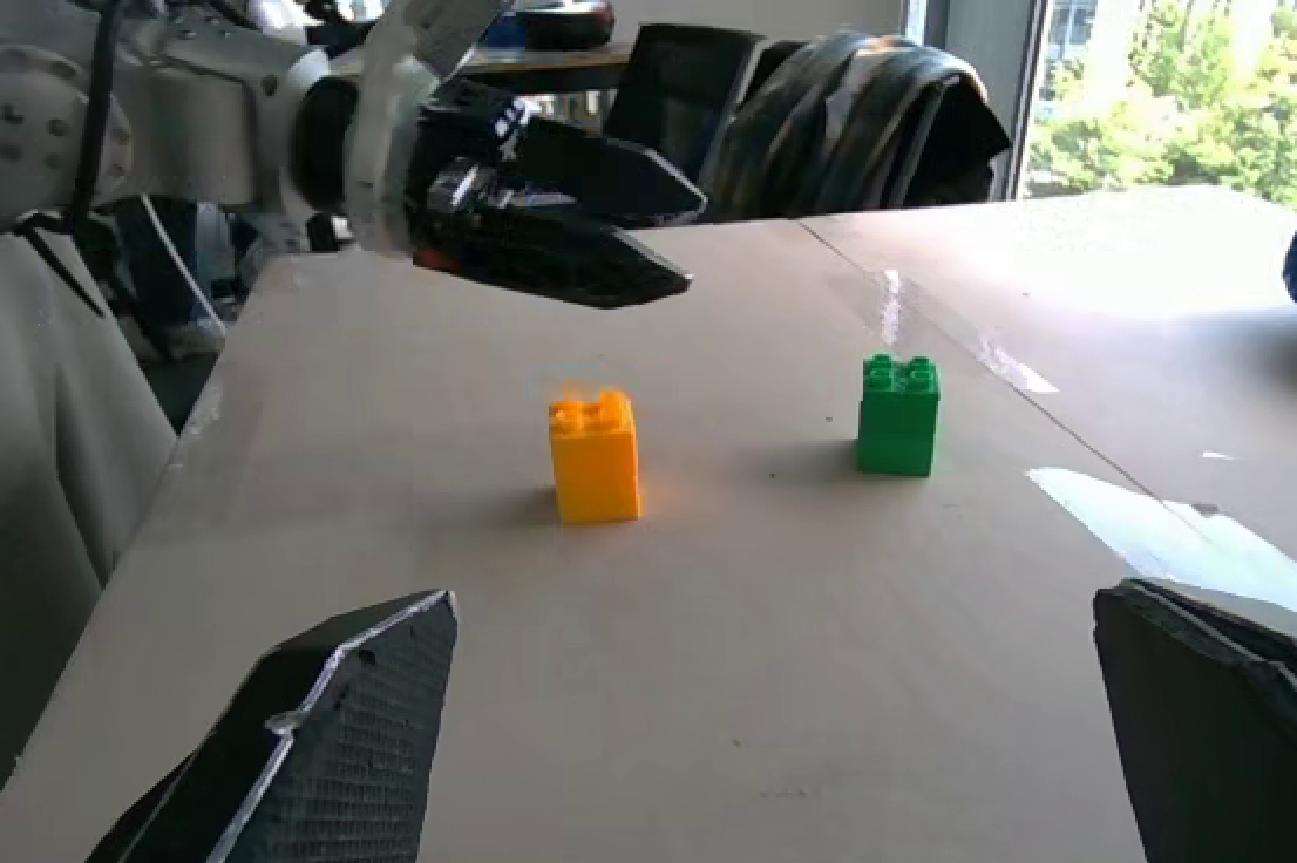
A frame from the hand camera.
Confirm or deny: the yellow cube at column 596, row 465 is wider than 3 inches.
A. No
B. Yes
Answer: A
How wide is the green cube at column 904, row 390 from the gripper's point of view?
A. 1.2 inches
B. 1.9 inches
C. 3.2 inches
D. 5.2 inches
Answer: A
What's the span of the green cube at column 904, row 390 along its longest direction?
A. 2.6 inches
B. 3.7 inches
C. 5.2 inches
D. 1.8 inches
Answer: D
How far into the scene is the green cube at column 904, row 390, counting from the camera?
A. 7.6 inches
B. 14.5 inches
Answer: B
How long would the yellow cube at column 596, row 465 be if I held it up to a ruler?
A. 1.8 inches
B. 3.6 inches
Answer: A
